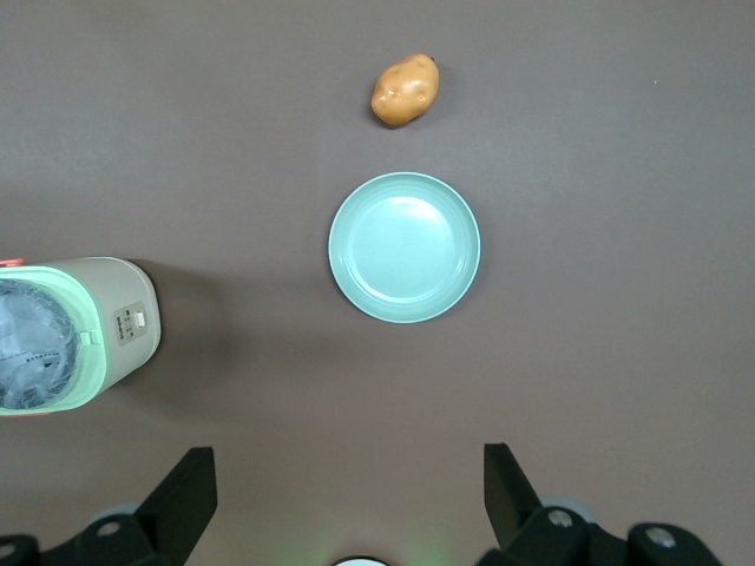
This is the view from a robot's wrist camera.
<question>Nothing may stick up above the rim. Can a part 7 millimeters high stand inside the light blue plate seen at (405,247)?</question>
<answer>Yes</answer>
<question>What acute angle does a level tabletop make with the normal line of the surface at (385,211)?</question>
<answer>Roughly 88 deg</answer>
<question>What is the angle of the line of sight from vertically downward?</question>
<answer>Roughly 9 deg</answer>
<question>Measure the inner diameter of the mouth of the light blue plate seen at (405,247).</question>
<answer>Roughly 184 millimeters</answer>
